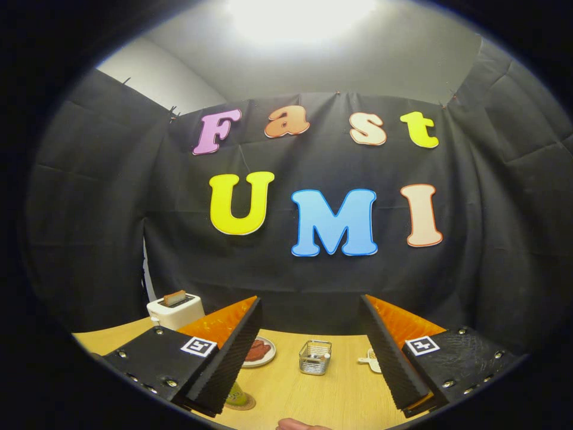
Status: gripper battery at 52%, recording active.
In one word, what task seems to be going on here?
Manipulation
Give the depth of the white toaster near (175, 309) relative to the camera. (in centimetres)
About 49.0 cm.
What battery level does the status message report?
52%
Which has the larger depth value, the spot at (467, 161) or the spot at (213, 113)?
The spot at (213, 113).
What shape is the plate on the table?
The plate is round.
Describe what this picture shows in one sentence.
A two-jawed gripper reaches over a wooden table holding a white toaster, a plate of food and a small wire basket, with colourful letters spelling "Fast UMI" on a black curtain behind.
